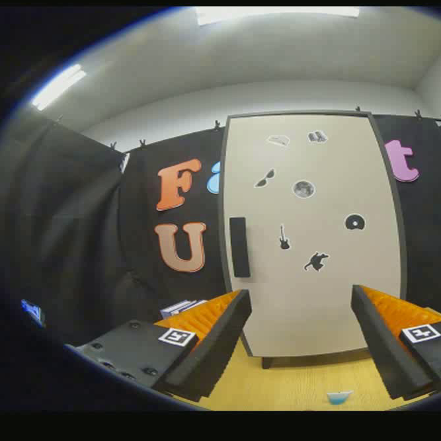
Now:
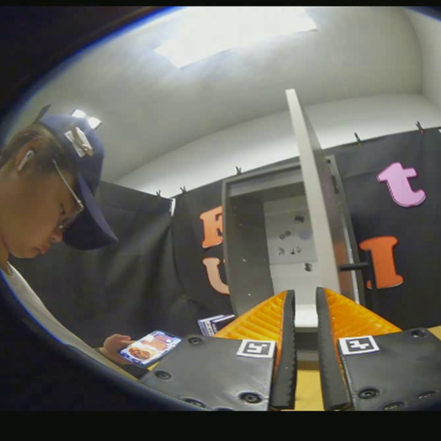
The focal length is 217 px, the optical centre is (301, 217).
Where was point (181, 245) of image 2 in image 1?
[128, 208]
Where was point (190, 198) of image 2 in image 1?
[149, 152]
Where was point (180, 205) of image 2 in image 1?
[134, 161]
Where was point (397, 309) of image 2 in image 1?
hidden
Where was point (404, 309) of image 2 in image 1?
hidden
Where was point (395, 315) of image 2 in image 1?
hidden
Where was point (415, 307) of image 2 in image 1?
hidden
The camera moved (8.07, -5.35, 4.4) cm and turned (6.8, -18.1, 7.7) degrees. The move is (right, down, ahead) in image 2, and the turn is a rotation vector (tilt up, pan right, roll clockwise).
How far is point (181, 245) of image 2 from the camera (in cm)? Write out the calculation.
In image 1: (128, 208)
Lens distortion: too large to triangulate
Estimated depth ≈ 111.6 cm
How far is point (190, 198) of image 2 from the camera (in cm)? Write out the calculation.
In image 1: (149, 152)
Lens distortion: too large to triangulate
Estimated depth ≈ 129.5 cm
